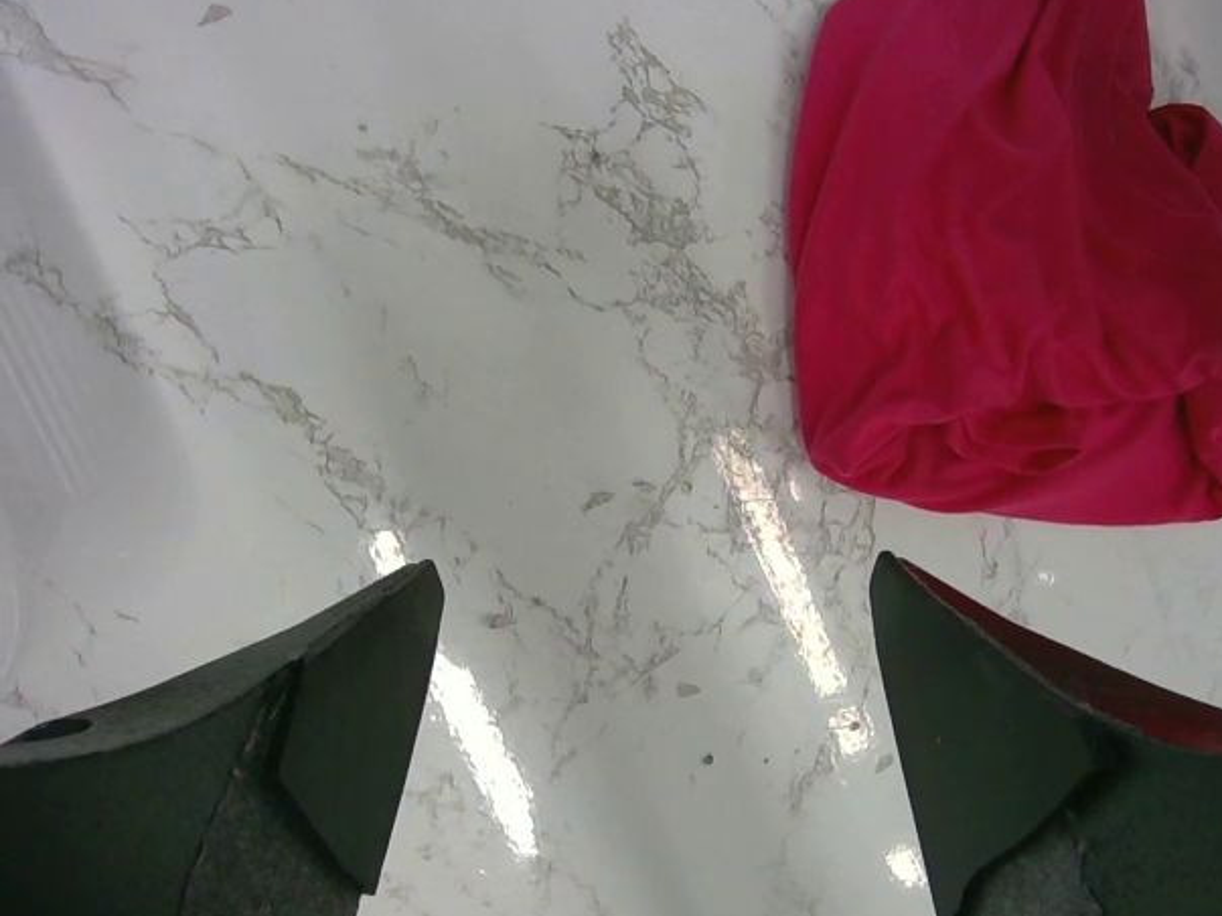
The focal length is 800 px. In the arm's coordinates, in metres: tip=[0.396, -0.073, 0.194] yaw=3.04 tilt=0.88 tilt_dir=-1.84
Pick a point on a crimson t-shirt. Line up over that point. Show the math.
Crimson t-shirt: pixel (1012, 254)
Spot straight below the gripper: (568, 518)
Offset right in the image ≈ 0.176 m
Offset up in the image ≈ 0.107 m
Image right, in the arm's axes = (cos(yaw), sin(yaw)) = (cos(3.04), sin(3.04)) = (-0.995, 0.101)
Image up, in the arm's axes = (-sin(yaw), cos(yaw)) = (-0.101, -0.995)
Move = offset right · image right + offset up · image up = 0.176 · (-0.995, 0.101) + 0.107 · (-0.101, -0.995) = (-0.186, -0.089) m
Goal = tip + move = (0.396, -0.073) + (-0.186, -0.089) = (0.210, -0.162) m
Distance to move = √((-0.186)² + (-0.089)²) = 0.206 m
Already lined up (within 0.02 m)? 0.206 ≥ 0.02, so no
